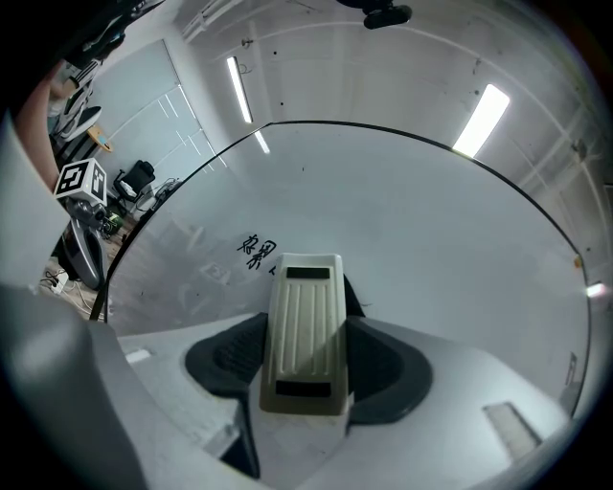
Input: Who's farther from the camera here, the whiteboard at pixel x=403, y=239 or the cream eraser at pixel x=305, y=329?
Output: the whiteboard
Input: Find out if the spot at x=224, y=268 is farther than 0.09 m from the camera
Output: yes
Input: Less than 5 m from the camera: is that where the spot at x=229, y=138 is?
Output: yes
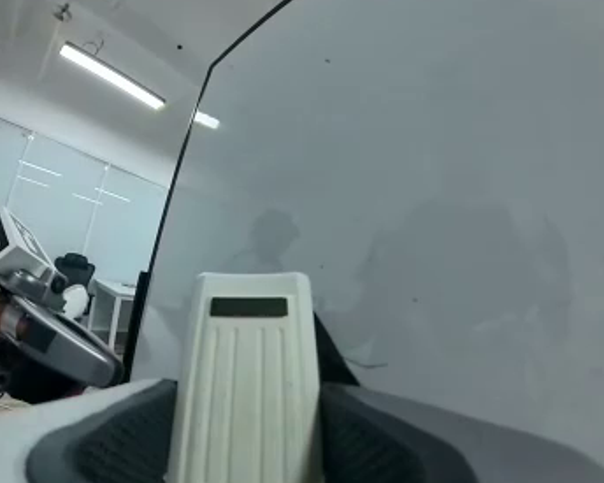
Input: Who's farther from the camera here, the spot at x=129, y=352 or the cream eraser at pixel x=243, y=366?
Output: the spot at x=129, y=352
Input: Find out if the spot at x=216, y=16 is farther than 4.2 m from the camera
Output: no
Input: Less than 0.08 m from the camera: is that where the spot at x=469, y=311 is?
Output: no
